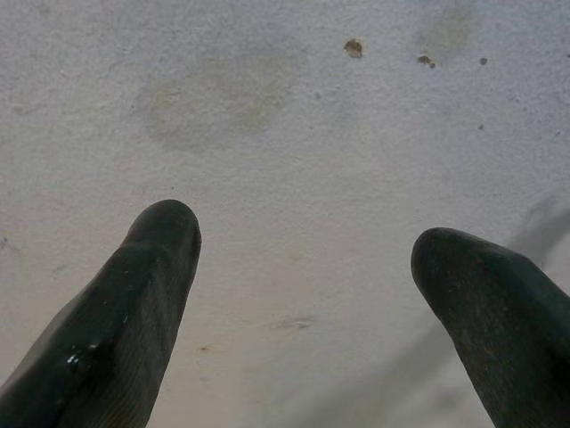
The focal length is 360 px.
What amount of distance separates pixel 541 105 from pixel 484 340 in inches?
6.54

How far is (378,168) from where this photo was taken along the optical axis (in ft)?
0.664

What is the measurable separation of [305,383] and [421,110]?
252 mm

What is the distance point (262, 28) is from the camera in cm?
15.7

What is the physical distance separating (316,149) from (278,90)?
0.037 m

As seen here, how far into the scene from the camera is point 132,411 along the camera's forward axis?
64 millimetres

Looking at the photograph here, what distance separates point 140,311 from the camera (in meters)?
0.063

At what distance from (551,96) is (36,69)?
0.245 m

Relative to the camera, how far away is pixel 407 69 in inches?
6.75

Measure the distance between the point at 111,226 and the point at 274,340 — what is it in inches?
5.87

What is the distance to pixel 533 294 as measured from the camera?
6.5 centimetres

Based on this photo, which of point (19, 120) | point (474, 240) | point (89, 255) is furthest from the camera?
point (89, 255)

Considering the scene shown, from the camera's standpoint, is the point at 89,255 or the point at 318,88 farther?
the point at 89,255

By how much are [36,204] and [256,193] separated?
119 mm

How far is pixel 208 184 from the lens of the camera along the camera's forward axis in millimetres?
200

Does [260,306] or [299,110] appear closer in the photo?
[299,110]

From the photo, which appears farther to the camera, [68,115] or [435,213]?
[435,213]

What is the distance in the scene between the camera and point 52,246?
215mm

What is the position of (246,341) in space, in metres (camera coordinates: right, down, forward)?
(-0.030, 0.102, 0.281)

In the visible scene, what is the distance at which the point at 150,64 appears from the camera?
16.1 cm

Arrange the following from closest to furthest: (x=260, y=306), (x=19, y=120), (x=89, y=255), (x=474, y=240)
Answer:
1. (x=474, y=240)
2. (x=19, y=120)
3. (x=89, y=255)
4. (x=260, y=306)

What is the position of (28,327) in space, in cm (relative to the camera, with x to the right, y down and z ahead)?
(-18.0, 8.2, 25.4)

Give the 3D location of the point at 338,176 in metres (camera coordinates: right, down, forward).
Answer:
(0.030, -0.019, 0.204)
